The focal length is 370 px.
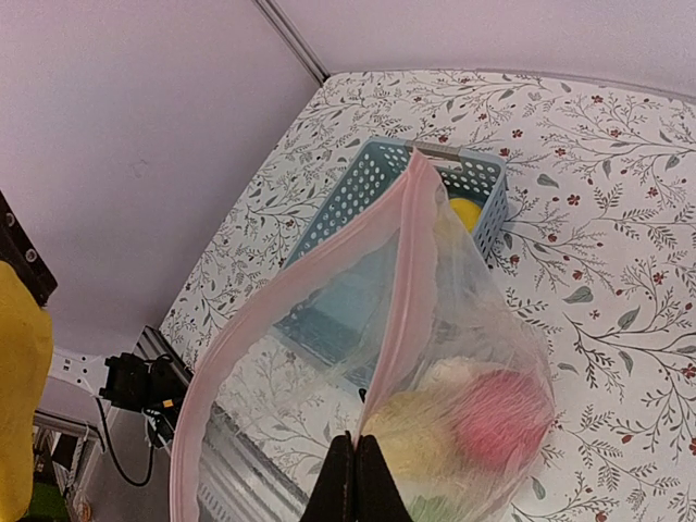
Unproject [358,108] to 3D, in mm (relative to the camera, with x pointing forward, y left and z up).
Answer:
(699, -17, 300)

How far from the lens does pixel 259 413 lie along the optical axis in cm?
48.0

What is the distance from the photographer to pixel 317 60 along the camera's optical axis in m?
0.821

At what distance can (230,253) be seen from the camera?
681 mm

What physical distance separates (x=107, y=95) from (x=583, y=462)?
0.873 m

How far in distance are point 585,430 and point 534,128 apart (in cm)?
40.2

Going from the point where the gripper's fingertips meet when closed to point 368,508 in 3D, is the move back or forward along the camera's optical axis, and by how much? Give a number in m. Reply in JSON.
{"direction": "back", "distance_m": 0.033}

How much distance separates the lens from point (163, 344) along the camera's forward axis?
66.4 cm

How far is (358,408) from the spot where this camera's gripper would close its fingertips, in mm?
346

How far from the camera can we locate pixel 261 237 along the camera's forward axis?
654mm

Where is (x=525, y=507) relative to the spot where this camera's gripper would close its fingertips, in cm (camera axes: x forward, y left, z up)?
(18.1, -16.9, -18.7)

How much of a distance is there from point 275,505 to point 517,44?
77.3 cm

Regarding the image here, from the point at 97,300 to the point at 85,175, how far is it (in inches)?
9.79

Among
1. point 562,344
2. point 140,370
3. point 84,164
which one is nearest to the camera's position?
point 562,344

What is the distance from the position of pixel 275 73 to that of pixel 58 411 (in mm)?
916

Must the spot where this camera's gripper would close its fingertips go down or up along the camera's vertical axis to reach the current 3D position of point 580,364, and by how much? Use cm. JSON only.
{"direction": "down", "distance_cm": 5.5}

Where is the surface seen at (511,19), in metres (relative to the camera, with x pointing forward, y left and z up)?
(0.462, -0.255, 0.378)

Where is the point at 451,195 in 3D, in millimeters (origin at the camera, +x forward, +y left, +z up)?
(471, -134, 84)

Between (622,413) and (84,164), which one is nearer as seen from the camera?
(622,413)

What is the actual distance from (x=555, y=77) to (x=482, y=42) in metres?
0.140

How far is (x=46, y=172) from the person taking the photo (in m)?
0.491

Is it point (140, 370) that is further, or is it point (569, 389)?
point (140, 370)

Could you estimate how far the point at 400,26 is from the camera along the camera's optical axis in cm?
60.1

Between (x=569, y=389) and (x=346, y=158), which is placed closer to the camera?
(x=569, y=389)

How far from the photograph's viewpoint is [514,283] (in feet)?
1.284

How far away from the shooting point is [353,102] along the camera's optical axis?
0.716m

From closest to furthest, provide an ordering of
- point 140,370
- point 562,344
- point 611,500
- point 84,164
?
point 611,500 < point 562,344 < point 140,370 < point 84,164
